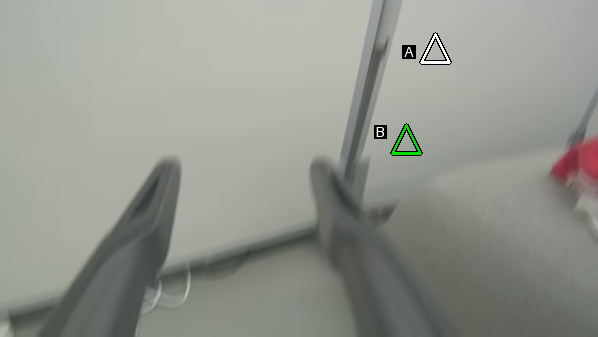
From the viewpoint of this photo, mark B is 89 centimeters away.
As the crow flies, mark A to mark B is 22 centimeters.
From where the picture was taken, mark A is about 78 centimeters away.
